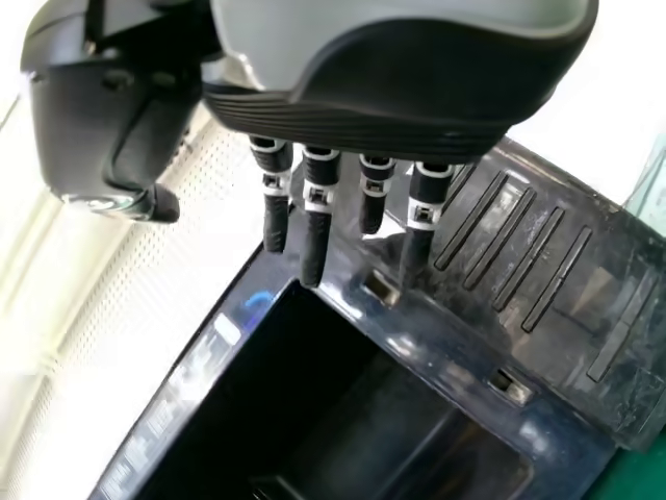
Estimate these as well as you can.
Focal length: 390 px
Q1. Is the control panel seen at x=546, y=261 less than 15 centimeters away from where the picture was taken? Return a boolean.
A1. False

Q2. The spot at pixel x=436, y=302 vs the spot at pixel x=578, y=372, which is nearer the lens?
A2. The spot at pixel x=578, y=372

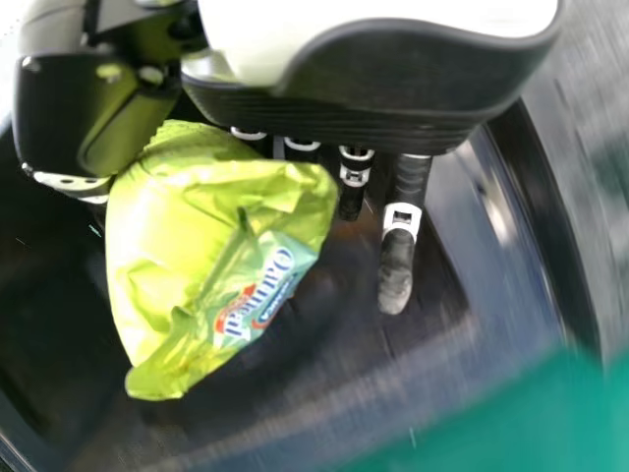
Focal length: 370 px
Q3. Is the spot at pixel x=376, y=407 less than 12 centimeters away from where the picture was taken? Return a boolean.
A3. False

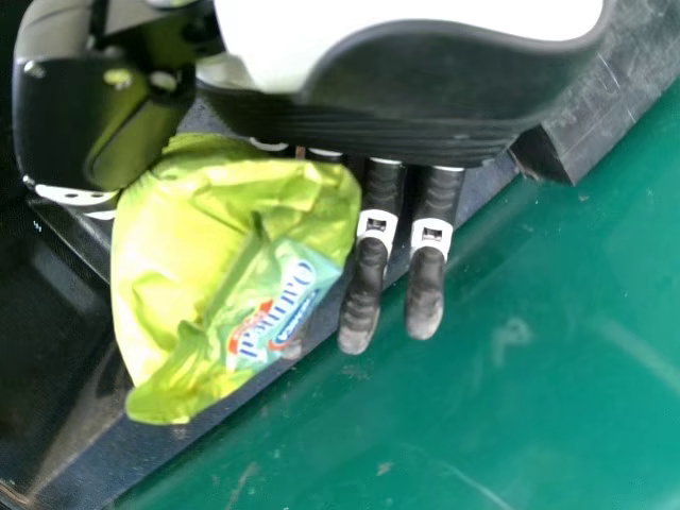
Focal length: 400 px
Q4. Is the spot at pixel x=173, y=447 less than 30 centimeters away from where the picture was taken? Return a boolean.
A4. True

